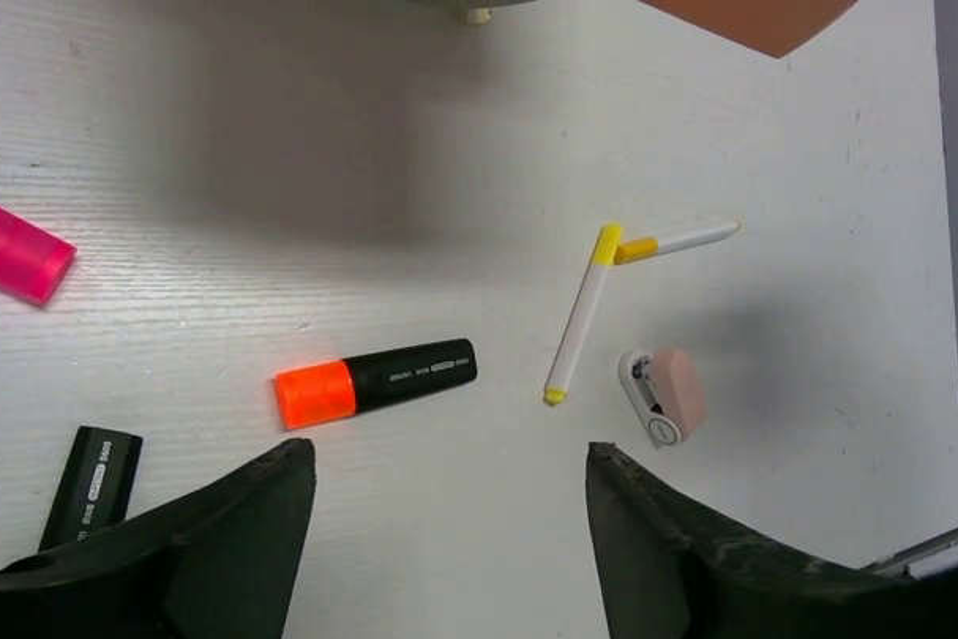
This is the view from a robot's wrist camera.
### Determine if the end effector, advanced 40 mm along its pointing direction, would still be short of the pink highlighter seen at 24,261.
Yes.

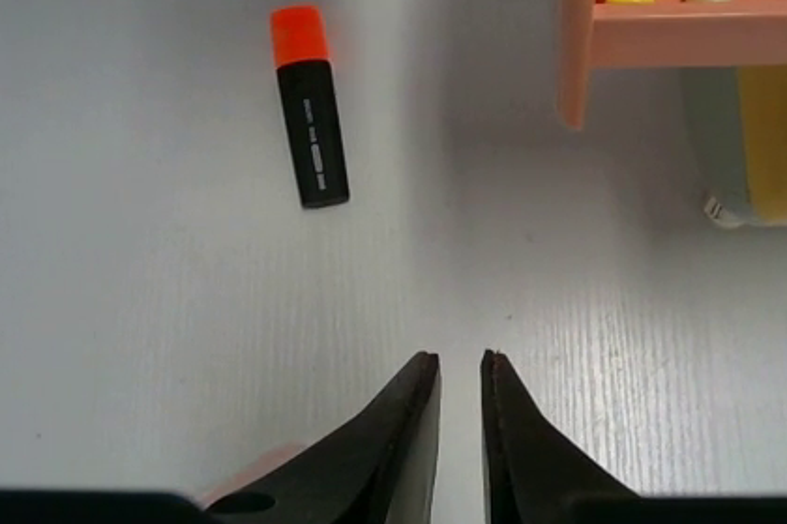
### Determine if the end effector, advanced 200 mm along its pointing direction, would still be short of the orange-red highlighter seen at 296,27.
Yes.

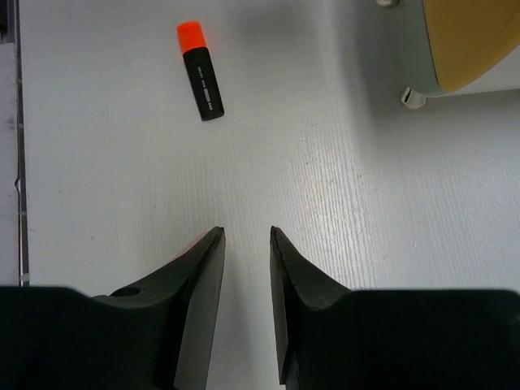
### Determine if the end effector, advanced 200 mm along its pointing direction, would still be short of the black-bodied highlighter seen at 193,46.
Yes.

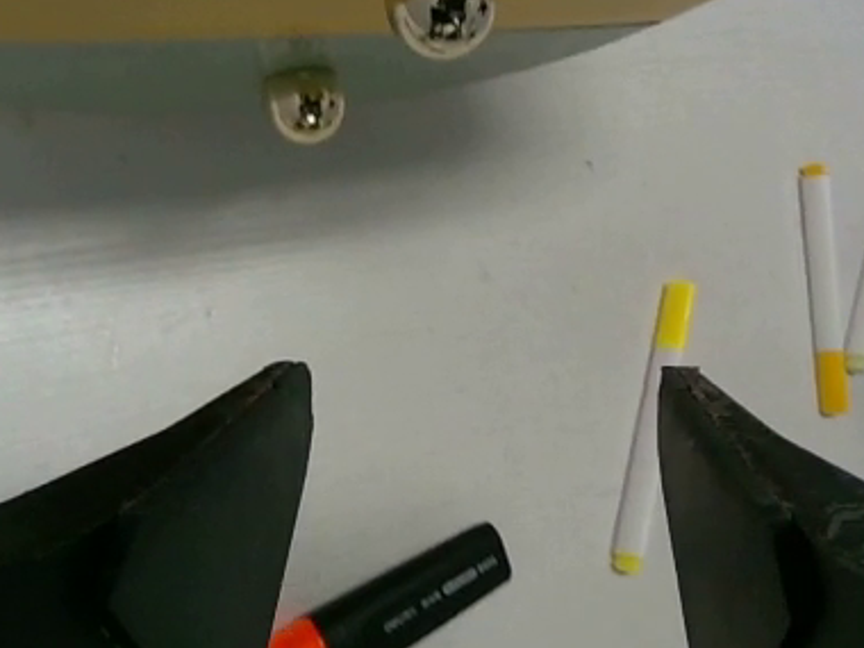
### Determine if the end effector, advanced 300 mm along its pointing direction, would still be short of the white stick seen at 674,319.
No.

